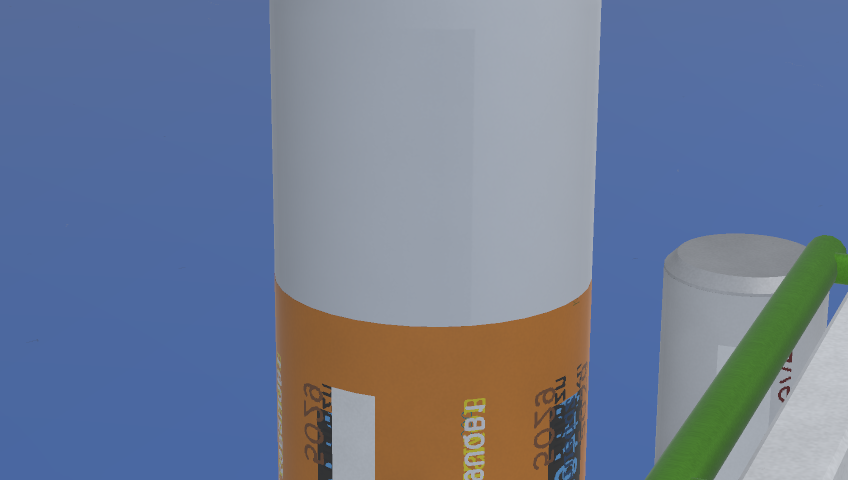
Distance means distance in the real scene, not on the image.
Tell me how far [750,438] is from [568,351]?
0.118 m

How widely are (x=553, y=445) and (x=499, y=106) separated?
99mm

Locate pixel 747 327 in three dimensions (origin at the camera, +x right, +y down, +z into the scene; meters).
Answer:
(0.101, 0.027, 0.585)

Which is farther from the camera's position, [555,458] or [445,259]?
[555,458]

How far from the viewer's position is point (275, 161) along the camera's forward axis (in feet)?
1.644

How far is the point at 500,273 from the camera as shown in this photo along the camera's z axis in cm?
48.0

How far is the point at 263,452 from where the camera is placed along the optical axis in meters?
0.780

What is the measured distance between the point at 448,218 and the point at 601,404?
37.4 centimetres

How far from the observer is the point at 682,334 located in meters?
0.597

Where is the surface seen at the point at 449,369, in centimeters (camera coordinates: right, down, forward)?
(0.7, 3.3, 48.5)

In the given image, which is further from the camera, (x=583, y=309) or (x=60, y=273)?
(x=60, y=273)

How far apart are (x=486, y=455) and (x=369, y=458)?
31mm

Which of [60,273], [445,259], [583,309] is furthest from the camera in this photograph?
[60,273]

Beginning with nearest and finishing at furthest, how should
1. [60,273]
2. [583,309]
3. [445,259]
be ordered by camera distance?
[445,259], [583,309], [60,273]

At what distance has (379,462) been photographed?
49.5 centimetres

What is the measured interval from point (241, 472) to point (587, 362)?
27.5 cm

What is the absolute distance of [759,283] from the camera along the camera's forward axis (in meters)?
0.583

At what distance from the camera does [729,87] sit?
4.635 feet

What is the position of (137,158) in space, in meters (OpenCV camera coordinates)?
(-0.185, -0.053, 1.213)

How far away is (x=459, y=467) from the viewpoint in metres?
0.493

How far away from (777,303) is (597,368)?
0.431 meters

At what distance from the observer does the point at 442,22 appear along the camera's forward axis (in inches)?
18.00
